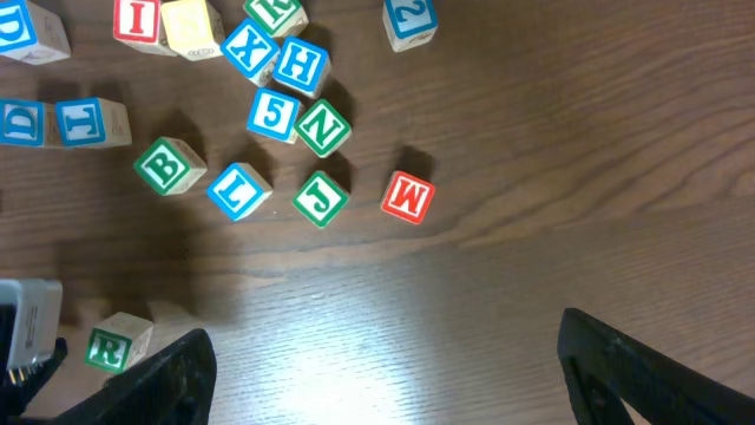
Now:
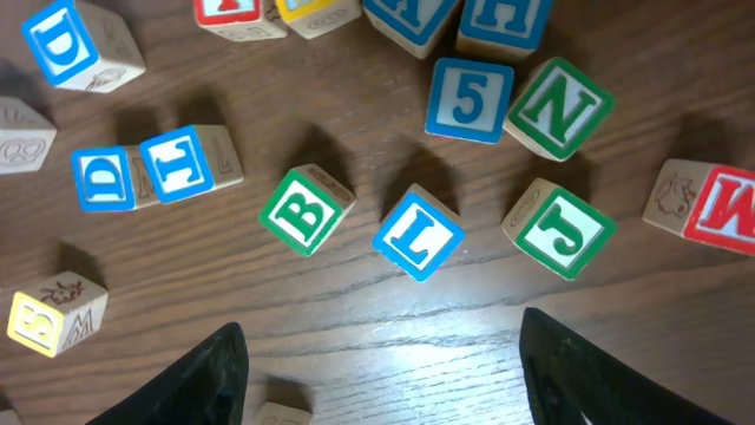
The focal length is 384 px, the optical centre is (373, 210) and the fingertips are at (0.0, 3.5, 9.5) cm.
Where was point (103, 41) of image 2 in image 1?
[42, 31]
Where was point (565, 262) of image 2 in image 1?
[319, 216]
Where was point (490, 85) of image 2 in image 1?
[285, 107]
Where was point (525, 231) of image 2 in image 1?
[297, 195]
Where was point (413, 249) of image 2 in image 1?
[231, 198]
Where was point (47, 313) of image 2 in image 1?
out of view
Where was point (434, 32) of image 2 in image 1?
[259, 72]
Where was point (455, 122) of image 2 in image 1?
[264, 125]
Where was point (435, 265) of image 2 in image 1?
[244, 210]
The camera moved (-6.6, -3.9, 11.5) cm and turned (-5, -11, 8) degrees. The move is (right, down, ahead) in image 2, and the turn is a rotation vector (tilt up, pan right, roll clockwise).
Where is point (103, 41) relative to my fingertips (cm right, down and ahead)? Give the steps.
Same point in image 1: (42, 31)
Lens distortion: small, but the parallax is too slight for a reliable depth
Depth ≈ 17.4 cm
Right of the camera ≈ -12.4 cm
Down from the camera ≈ -7.7 cm
Offset = (right, down, depth) − fingertips = (-12.4, -7.7, 17.4) − (0.0, 3.5, 9.5) = (-12.4, -11.2, 7.9) cm
Between the fingers? no
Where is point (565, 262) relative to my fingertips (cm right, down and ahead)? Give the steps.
Same point in image 1: (319, 216)
Lens distortion: small
With the camera's turn undone = (319, 216) rotated by (5, 11, -8) degrees = (392, 185)
Parallax in x = 392 − 565 = -173 px
Pixels from centre = 392 − 373 = 19 px
Depth = (focal length × move right − pixels from centre × move ahead) / parallax = (384 × (-6.6) − 19 × 11.5) / (-173) = (-2534.4 − 218.5) / (-173) = -2752.9 / (-173) = 15.9 cm
Right of the camera = (x − centre x) × depth / focal length = (565 − 373) × 15.9 / 384 = 8.0 cm
Down from the camera = (y − centre y) × depth / focal length = (262 − 210) × 15.9 / 384 = 2.2 cm
Offset = (right, down, depth) − fingertips = (8.0, 2.2, 15.9) − (0.0, 3.5, 9.5) = (8.0, -1.3, 6.4) cm
Between the fingers? no
